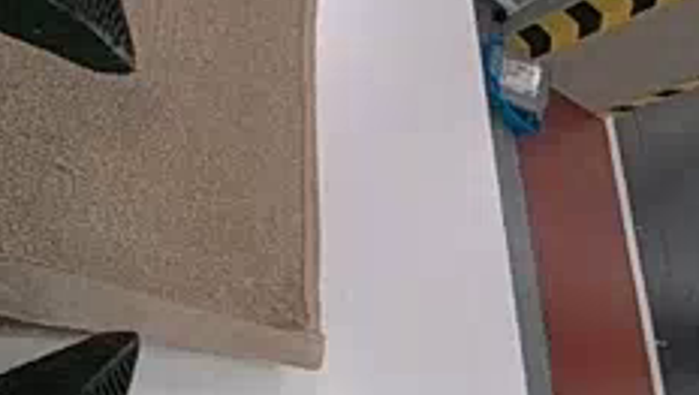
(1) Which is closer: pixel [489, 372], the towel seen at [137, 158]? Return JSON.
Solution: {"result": "towel seen at [137, 158]"}
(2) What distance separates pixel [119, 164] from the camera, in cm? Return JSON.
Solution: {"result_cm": 25.0}
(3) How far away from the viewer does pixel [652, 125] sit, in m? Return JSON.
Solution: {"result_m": 3.709}
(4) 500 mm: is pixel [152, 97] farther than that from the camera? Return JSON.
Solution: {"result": false}
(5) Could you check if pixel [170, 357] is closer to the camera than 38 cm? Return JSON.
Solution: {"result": true}
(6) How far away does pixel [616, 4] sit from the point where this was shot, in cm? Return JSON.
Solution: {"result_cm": 210.3}
